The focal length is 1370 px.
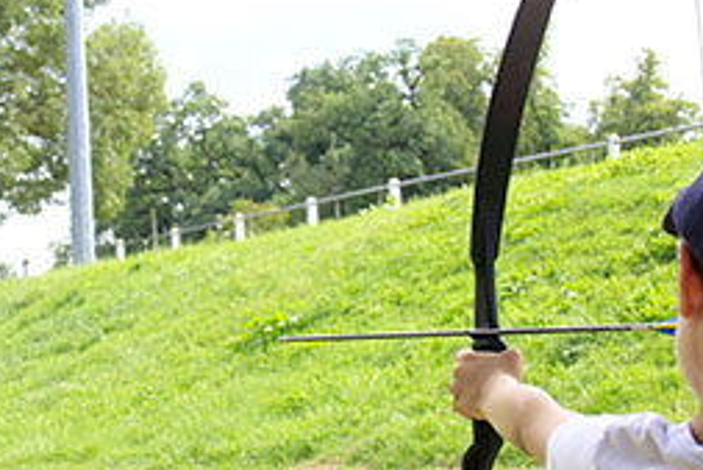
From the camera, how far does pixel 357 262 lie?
44.3ft

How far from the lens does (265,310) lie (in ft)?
43.6

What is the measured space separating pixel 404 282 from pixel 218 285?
3.45 m

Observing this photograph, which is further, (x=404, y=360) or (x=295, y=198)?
(x=295, y=198)

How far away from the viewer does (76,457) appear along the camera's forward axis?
11.2m

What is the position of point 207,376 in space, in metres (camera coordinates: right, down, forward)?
(-1.29, 1.26, 12.09)

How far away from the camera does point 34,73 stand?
24.9m

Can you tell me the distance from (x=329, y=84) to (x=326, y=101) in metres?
2.28

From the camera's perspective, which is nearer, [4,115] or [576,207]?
[576,207]

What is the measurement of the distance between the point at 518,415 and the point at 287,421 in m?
8.59

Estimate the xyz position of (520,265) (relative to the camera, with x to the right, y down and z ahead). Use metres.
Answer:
(1.37, 0.25, 11.37)

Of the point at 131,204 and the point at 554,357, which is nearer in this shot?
the point at 554,357

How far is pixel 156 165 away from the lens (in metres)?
61.6

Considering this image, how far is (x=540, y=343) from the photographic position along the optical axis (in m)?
9.97

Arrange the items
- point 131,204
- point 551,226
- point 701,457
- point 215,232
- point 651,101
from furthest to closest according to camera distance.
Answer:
point 131,204
point 215,232
point 551,226
point 651,101
point 701,457

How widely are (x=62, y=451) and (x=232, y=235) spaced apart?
10772mm

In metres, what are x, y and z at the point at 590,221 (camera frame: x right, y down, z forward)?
(1.98, -0.11, 11.67)

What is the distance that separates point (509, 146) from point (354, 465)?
23.0ft

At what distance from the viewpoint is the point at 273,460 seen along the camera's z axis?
962 centimetres

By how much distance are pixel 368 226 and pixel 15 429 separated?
4.49 meters

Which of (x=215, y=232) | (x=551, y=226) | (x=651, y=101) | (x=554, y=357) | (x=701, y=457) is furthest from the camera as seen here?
(x=215, y=232)

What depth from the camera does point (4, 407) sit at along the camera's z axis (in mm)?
13955

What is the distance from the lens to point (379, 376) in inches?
406
